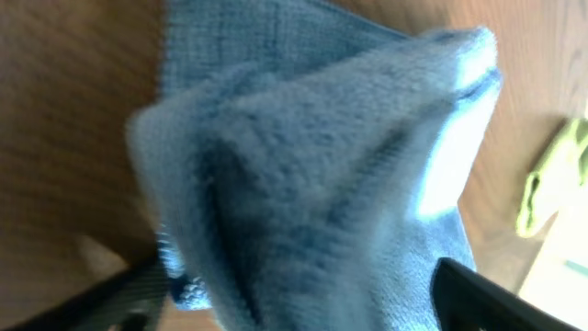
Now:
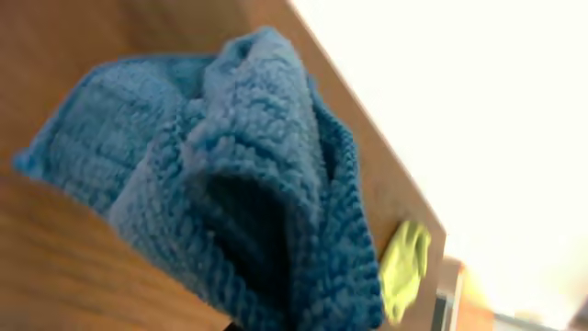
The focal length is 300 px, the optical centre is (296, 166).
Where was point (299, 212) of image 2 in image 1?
moved
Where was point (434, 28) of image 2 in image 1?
out of view
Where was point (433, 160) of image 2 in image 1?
out of view
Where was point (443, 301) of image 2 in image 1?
hidden
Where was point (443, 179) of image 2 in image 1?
out of view
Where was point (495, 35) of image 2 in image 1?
out of view
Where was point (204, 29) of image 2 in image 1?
out of view
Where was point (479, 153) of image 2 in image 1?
out of view
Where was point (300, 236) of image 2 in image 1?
moved
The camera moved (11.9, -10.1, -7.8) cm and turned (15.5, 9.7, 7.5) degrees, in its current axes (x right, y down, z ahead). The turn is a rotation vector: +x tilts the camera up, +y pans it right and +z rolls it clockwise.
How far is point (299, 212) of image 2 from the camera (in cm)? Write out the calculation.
Match in image 1: it moved, so can't triangulate
Depth ≈ 7.0 cm
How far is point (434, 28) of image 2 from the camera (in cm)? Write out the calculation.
Match in image 1: out of view, so can't triangulate
Depth ≈ 33.6 cm
